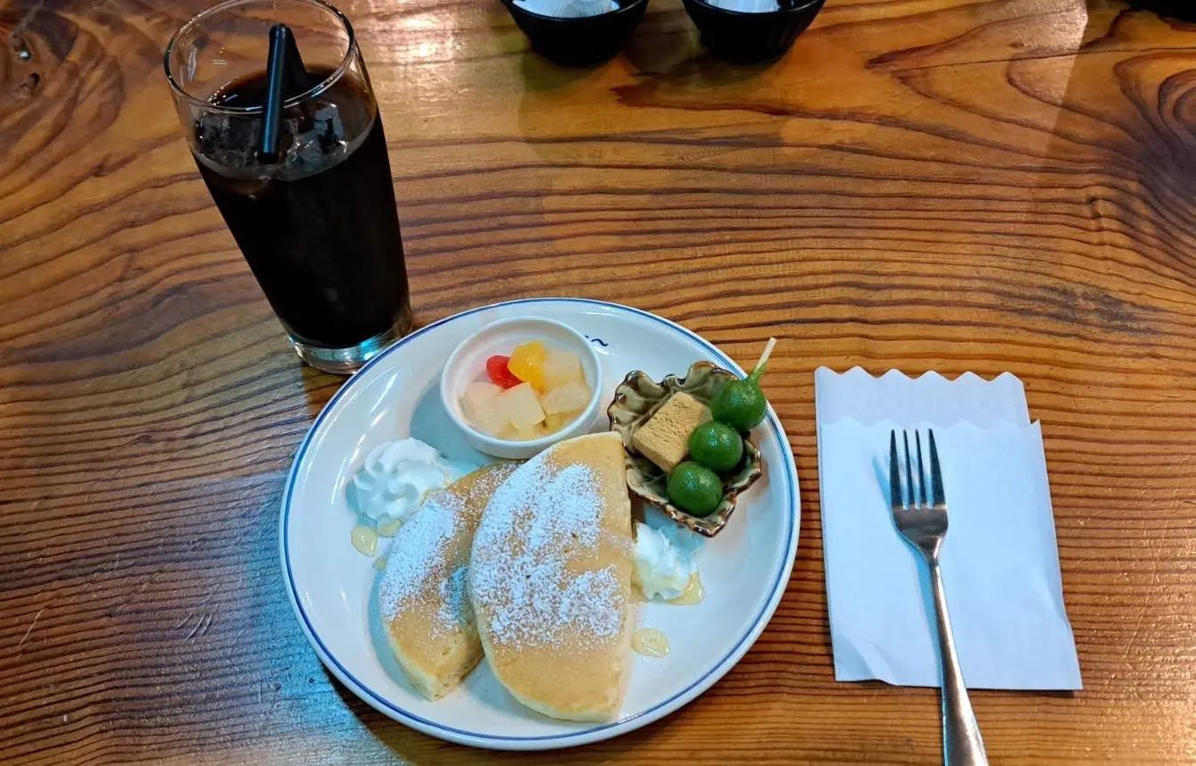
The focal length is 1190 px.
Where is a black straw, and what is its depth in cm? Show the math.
Pixel: (278, 87)
Edges: (267, 164), (288, 27)
Size in pixels = √((288 − 267)² + (164 − 27)²) = 139 px
Actual size ≈ 5.8 cm
Depth = focal length × actual size ÷ size in pixels = 1190 × 5.8 ÷ 139 = 49.7 cm
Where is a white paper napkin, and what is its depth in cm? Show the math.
Pixel: (971, 550)
Edges: (890, 375), (992, 686)
Size in pixels = √((992 − 890)² + (686 − 375)²) = 327 px
Actual size ≈ 14.8 cm
Depth = focal length × actual size ÷ size in pixels = 1190 × 14.8 ÷ 327 = 53.9 cm
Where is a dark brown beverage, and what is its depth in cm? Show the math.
Pixel: (312, 208)
Edges: (255, 74), (365, 340)
Size in pixels = √((365 − 255)² + (340 − 74)²) = 288 px
Actual size ≈ 13.0 cm
Depth = focal length × actual size ÷ size in pixels = 1190 × 13.0 ÷ 288 = 53.7 cm
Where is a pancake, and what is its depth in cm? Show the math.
Pixel: (558, 580)
Edges: (555, 717), (562, 442)
Size in pixels = √((562 − 555)² + (717 − 442)²) = 275 px
Actual size ≈ 11.6 cm
Depth = focal length × actual size ÷ size in pixels = 1190 × 11.6 ÷ 275 = 50.2 cm
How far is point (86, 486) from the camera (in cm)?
58.8
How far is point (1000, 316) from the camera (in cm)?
62.4
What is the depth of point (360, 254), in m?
0.567
